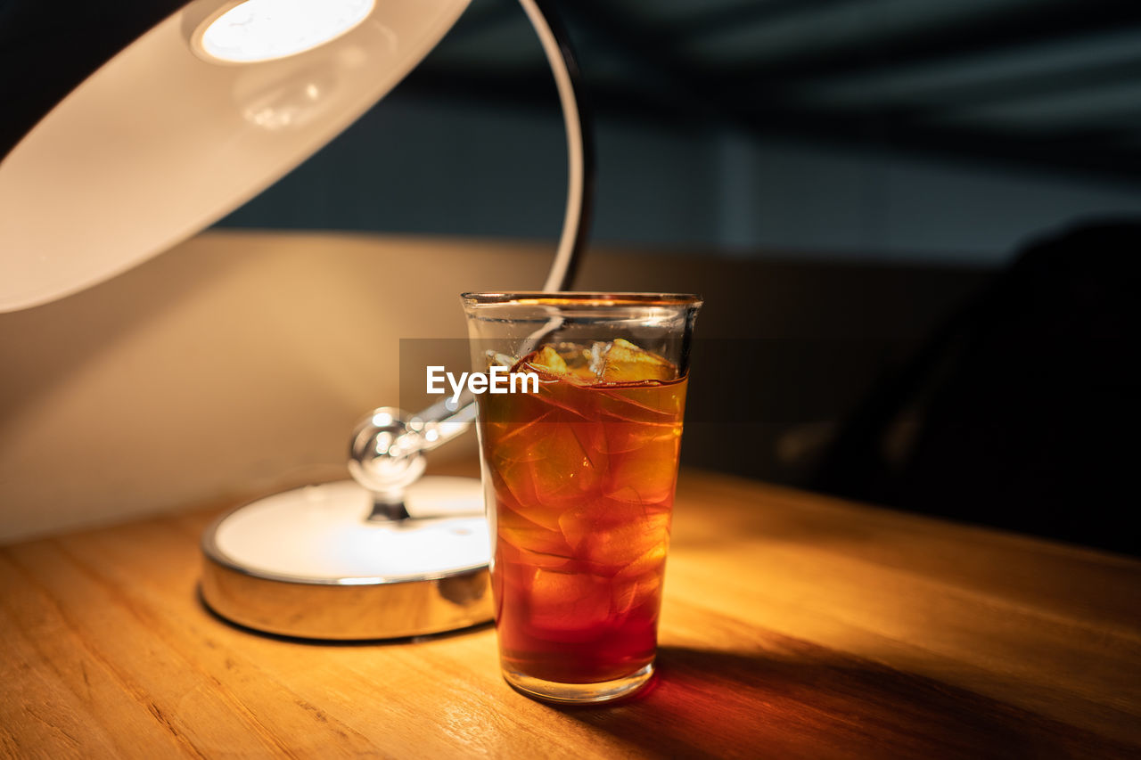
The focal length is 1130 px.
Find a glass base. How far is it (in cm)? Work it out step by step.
Location: (578, 688)
Edges: (512, 687), (648, 682)
Apparent span = sqrt((648 - 512)**2 + (687 - 682)**2) = 136 px
Actual span ~ 5.1 cm
Depth = focal length * actual span / apparent span = 1130 * 5.1 / 136 = 42.4 cm
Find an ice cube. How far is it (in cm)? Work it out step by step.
Location: (569, 602)
Edges: (530, 600), (610, 606)
Apparent span = sqrt((610 - 530)**2 + (606 - 600)**2) = 80 px
Actual span ~ 2.9 cm
Depth = focal length * actual span / apparent span = 1130 * 2.9 / 80 = 41.0 cm
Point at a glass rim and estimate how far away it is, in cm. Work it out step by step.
Location: (578, 299)
Edges: (460, 297), (701, 301)
Apparent span = sqrt((701 - 460)**2 + (301 - 297)**2) = 241 px
Actual span ~ 8.5 cm
Depth = focal length * actual span / apparent span = 1130 * 8.5 / 241 = 39.9 cm
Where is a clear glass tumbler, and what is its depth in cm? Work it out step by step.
Location: (579, 480)
Edges: (577, 699), (583, 296)
Apparent span = sqrt((583 - 577)**2 + (699 - 296)**2) = 403 px
Actual span ~ 14.8 cm
Depth = focal length * actual span / apparent span = 1130 * 14.8 / 403 = 41.5 cm
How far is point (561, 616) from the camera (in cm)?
41.3
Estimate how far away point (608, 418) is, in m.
0.41
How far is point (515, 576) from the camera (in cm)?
42.3
